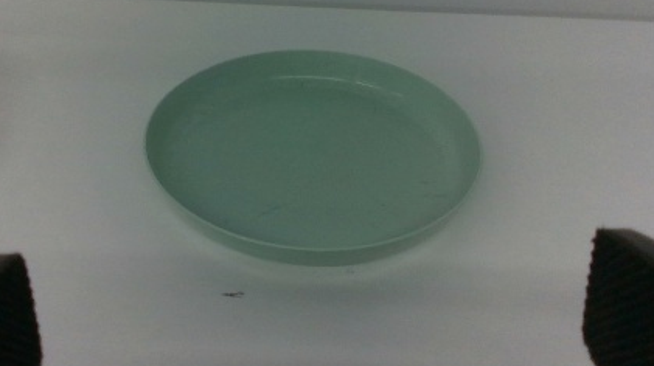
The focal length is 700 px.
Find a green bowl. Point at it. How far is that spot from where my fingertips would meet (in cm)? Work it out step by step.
Where the fingertips would meet: pixel (320, 315), depth ≈ 11.9 cm
Green bowl: pixel (314, 154), depth ≈ 41.4 cm
Ahead = object depth - fingertip depth = 41.4 - 11.9 = 29.5 cm
Right of the fingertips ≈ 1.5 cm
Down from the fingertips ≈ -1.5 cm
Total distance = √(ahead² + right² + down²) = √(29.5² + 1.5² + (-1.5)²) = 29.6 cm
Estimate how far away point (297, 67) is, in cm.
47.8
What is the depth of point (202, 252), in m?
0.348
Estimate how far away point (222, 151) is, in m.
0.412
